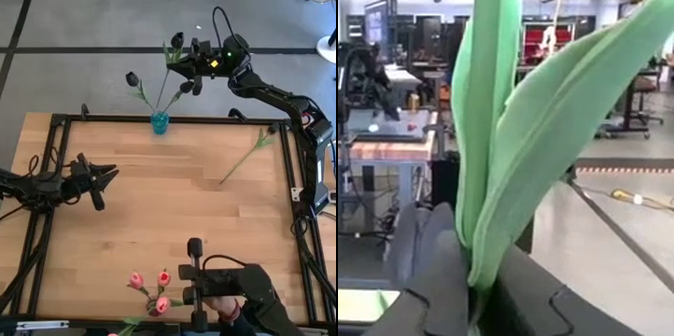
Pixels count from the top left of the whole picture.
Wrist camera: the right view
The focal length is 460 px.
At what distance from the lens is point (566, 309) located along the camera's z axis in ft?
0.236

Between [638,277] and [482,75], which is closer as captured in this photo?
[482,75]

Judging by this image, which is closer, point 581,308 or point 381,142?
point 581,308

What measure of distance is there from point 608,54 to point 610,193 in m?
4.333

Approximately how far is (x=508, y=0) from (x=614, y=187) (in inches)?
177.86

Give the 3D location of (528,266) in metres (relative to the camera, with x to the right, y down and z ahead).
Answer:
(0.004, 0.019, 0.089)

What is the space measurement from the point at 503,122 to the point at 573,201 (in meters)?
4.097

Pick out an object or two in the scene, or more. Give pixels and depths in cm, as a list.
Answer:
- long leaves (491, 232): 8.7 cm

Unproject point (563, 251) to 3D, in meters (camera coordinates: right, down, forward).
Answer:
(0.357, 0.543, 3.108)

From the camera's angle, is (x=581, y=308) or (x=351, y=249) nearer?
(x=581, y=308)

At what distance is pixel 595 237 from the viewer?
339.6 cm

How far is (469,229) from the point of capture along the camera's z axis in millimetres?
93

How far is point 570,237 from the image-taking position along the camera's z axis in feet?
11.045

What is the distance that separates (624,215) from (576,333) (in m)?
3.922

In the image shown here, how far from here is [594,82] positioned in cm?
8.3

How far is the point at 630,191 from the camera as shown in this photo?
4.356m

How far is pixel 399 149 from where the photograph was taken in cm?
183.7

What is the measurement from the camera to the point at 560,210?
12.830 feet
